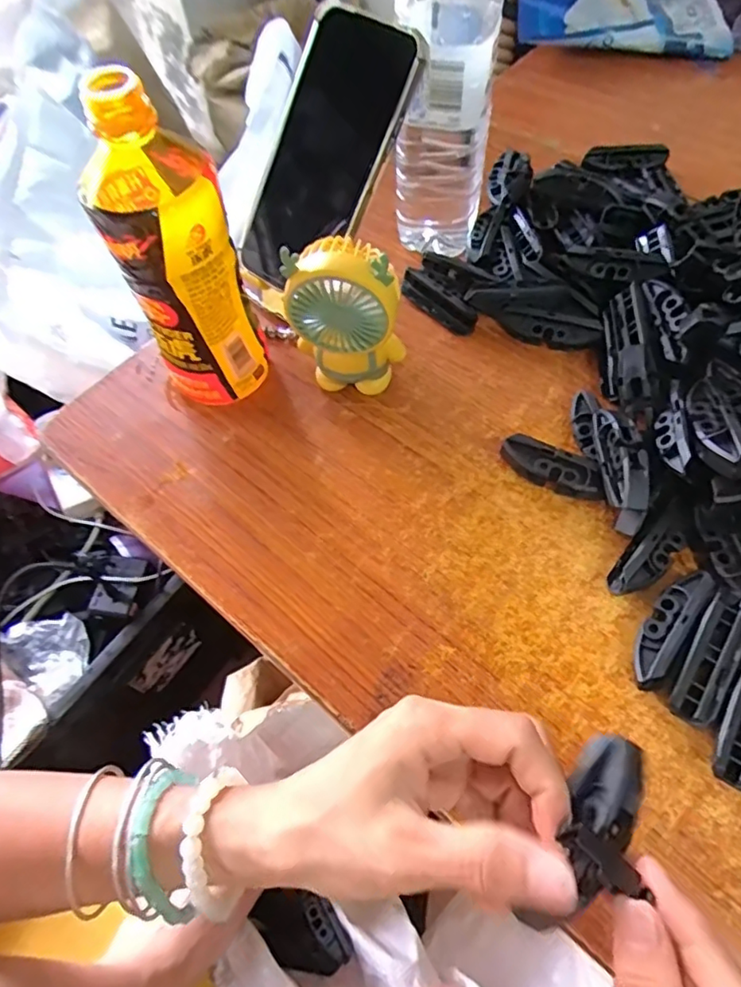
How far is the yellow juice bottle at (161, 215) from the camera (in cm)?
34.6
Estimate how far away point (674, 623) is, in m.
0.29
